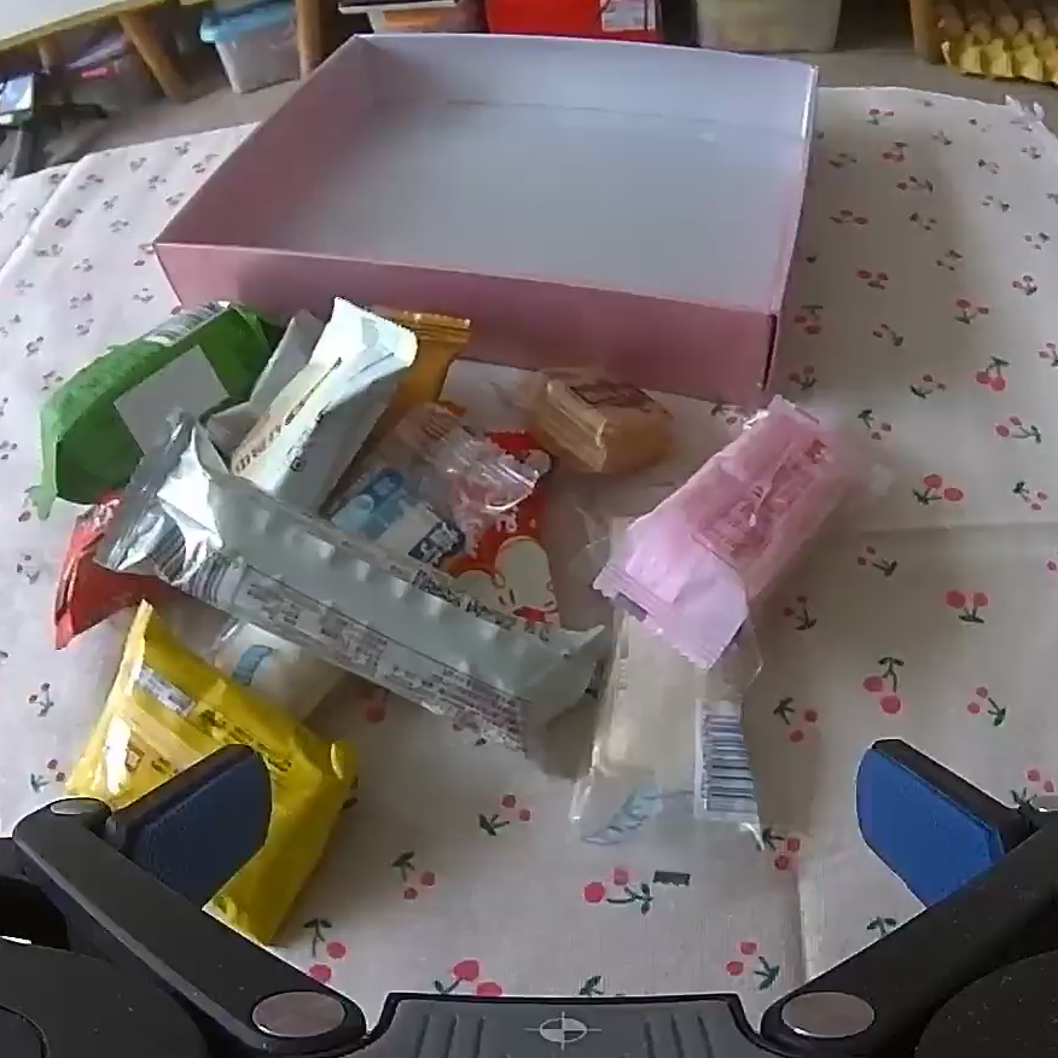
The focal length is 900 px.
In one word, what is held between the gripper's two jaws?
Nothing
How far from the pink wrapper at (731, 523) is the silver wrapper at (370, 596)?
Roughly 3.8 inches.
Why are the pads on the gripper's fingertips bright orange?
The pads aren't orange; they are blue.
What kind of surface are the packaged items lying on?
They are lying on a pale cloth printed with small red cherries.
